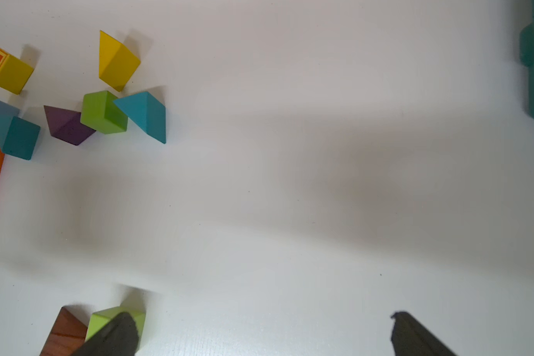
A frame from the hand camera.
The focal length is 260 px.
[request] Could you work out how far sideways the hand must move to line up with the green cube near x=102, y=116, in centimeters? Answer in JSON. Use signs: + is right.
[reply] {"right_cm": -15.2}
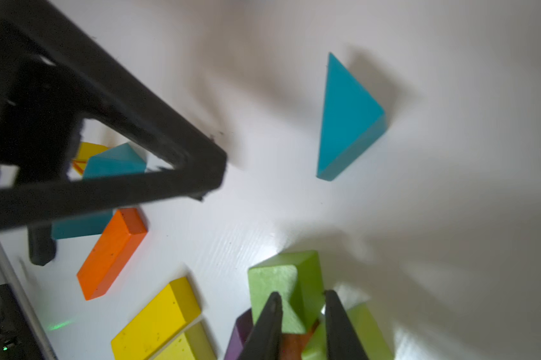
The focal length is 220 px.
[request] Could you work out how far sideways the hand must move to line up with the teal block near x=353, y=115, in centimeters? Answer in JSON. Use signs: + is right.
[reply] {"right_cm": 2.6}
